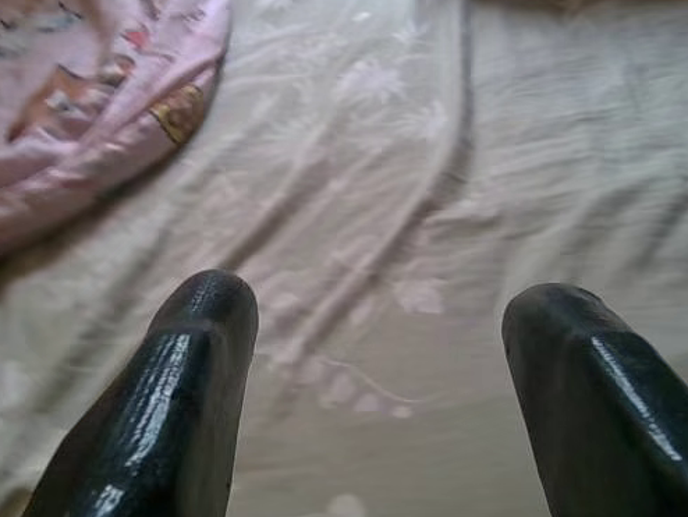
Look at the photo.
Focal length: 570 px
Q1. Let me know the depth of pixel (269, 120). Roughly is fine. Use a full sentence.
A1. Pixel (269, 120) lies at roughly 58cm from the camera.

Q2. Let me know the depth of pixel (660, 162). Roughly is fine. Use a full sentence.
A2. Pixel (660, 162) lies at roughly 43cm from the camera.

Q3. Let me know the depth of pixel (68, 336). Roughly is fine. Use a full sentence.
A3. Pixel (68, 336) lies at roughly 42cm from the camera.

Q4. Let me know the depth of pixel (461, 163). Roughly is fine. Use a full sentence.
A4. Pixel (461, 163) lies at roughly 47cm from the camera.

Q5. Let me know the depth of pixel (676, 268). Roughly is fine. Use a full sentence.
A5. Pixel (676, 268) lies at roughly 36cm from the camera.

